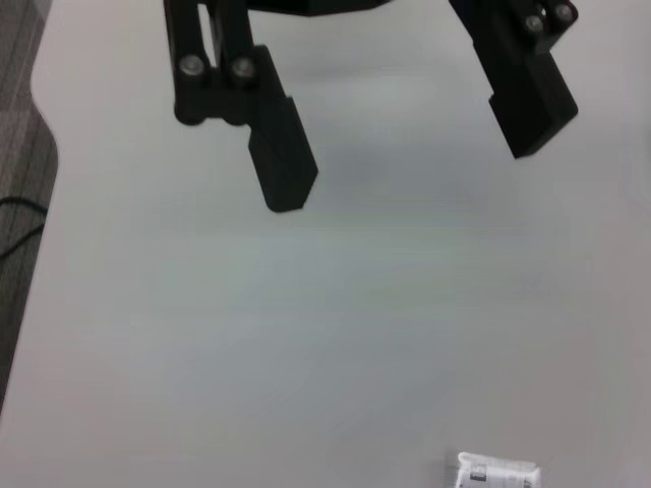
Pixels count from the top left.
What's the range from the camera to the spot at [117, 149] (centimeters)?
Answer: 28.1
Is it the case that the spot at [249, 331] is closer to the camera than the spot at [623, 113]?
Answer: yes
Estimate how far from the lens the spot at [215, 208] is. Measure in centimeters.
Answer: 26.3
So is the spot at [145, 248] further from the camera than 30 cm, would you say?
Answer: no
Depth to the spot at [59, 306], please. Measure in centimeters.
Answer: 24.1
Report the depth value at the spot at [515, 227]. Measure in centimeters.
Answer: 25.6
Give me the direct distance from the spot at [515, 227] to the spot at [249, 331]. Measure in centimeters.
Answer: 11.7
